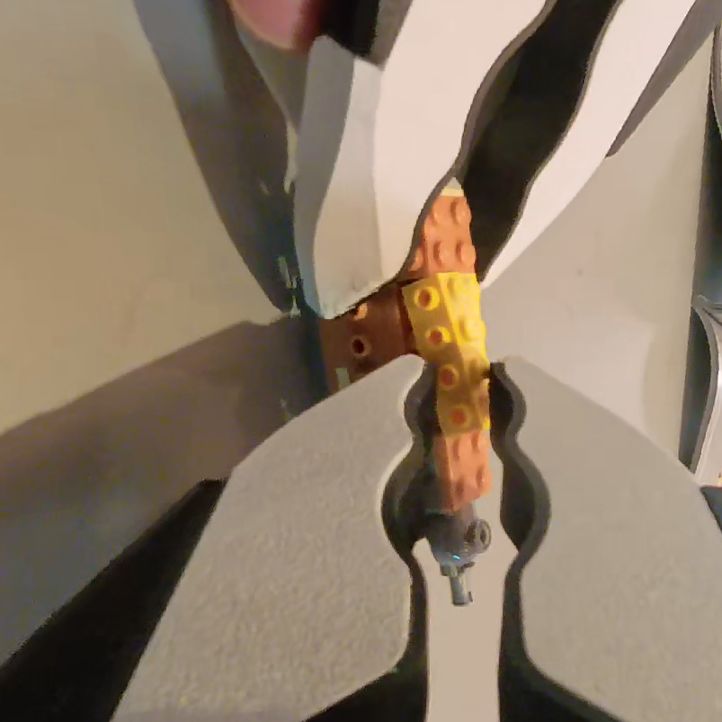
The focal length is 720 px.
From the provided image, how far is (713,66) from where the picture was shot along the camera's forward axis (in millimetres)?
352

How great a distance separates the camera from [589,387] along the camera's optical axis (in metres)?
0.258

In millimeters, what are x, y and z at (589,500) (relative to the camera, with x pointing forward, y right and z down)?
(88, 30, 18)

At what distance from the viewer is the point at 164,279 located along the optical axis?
0.150 m

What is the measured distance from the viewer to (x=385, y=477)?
9.5 cm

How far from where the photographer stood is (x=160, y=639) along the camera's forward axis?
0.075m

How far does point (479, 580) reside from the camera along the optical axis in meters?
0.208

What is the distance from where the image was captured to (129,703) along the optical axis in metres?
0.069

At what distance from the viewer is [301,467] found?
0.099 metres

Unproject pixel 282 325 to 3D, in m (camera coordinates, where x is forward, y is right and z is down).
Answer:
(0.167, -0.016, -0.007)

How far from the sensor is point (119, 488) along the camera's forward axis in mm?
140
